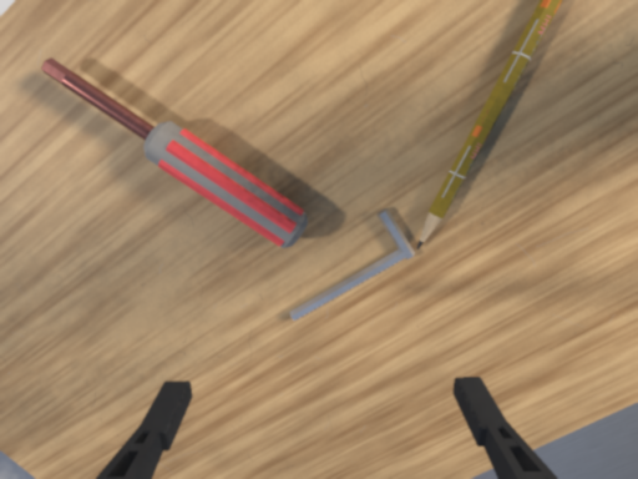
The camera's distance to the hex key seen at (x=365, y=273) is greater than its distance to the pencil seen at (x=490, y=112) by 0.031 metres.
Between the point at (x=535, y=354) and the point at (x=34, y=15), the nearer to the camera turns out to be the point at (x=34, y=15).
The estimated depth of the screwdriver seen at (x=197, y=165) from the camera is 0.174 metres.
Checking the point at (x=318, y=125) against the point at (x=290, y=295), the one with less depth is the point at (x=318, y=125).
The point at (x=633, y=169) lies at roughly 0.188 metres from the camera.
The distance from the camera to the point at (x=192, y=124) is 0.189 metres.
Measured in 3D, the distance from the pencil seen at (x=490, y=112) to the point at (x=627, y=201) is 0.085 metres.
